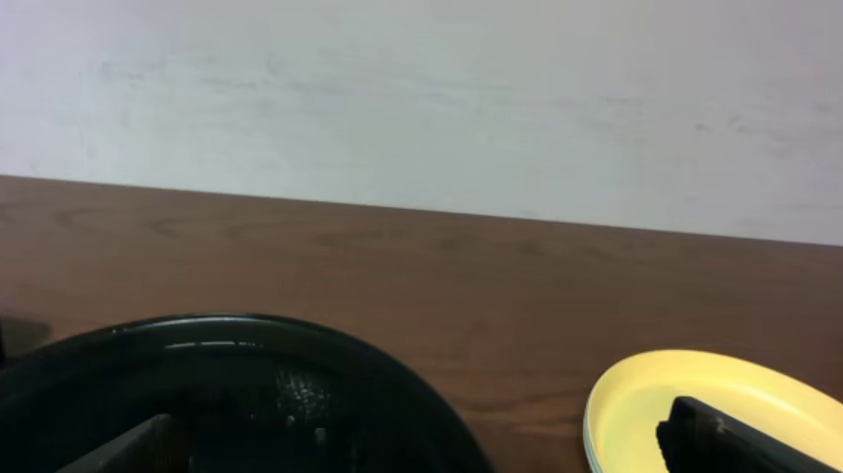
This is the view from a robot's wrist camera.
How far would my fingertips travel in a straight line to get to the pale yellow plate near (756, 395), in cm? approximately 34.6 centimetres
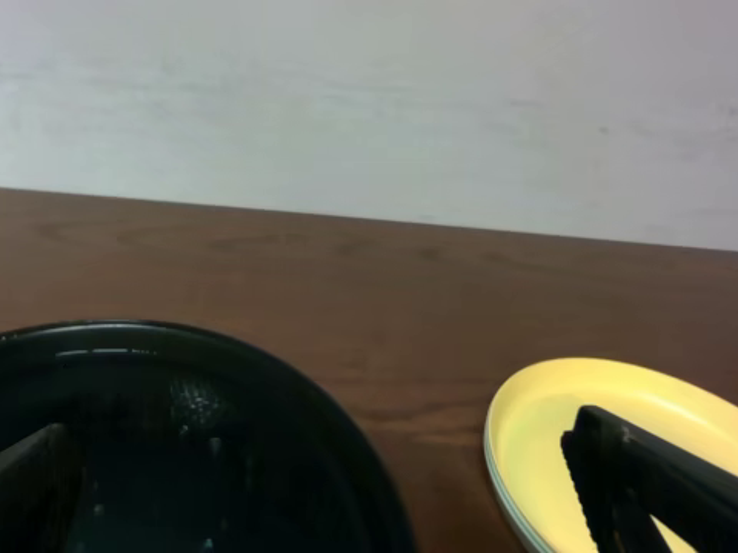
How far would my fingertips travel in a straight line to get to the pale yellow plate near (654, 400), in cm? approximately 34.5 centimetres
